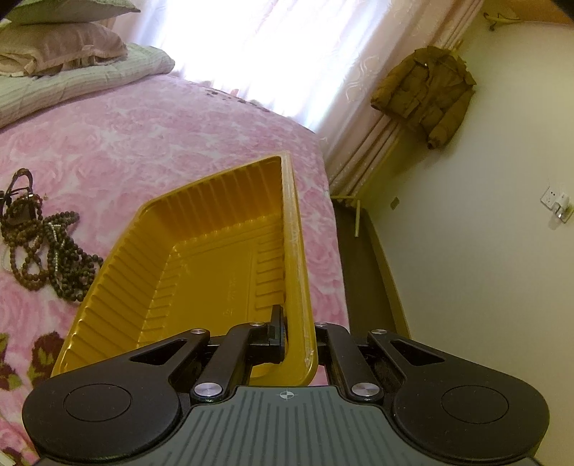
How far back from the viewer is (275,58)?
1.48 m

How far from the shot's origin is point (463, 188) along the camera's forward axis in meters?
1.24

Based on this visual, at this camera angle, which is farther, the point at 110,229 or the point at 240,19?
the point at 240,19

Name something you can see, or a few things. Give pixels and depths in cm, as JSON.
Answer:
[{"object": "yellow tray", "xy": [215, 258], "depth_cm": 24.7}]

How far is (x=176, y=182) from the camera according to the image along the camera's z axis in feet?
1.49

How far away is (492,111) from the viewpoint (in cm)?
107.7

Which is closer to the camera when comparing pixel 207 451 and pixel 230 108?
pixel 207 451

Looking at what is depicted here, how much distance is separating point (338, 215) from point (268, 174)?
1.81 meters

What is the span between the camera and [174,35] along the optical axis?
1.36 meters

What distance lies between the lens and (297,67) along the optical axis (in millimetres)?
1522

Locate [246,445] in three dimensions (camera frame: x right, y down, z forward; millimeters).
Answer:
(-7, 37, 39)

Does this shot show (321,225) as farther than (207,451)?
Yes

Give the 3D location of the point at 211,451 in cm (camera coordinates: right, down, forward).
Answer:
(-1.4, 3.7, 3.7)

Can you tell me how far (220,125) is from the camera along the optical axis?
806 millimetres

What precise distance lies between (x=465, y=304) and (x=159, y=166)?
1.26m

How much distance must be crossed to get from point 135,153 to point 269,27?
1540mm

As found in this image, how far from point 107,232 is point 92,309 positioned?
17.4cm

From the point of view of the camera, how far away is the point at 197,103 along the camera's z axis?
2.912ft
